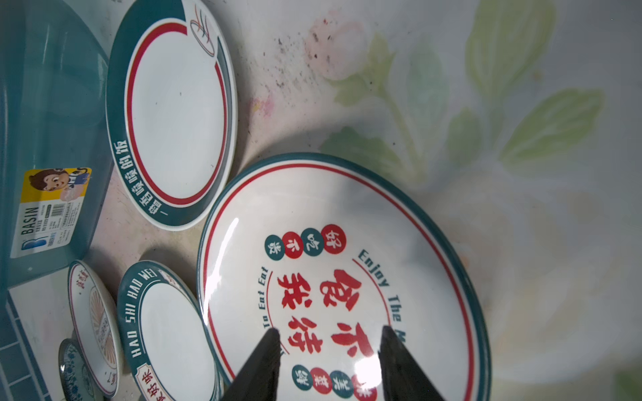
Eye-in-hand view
How far away does the spot at pixel (57, 137) sit from the point where this was shot? Give it in meters.
Answer:
Around 0.229m.
Check which of the spot at pixel (396, 202) and the spot at pixel (361, 330) is farther from the camera.
Answer:
The spot at pixel (361, 330) is more distant.
How far is the spot at pixel (578, 170) from the spot at pixel (361, 330)? Give it in meters.
Answer:
About 0.133m apart.
How far does the spot at pixel (94, 120) lie from the point of view of this shot? Give it in meters.
Answer:
Approximately 0.250m.
Can you see whether the spot at pixel (578, 170) or the spot at pixel (379, 383) is farther from the camera?
Answer:
I think the spot at pixel (379, 383).
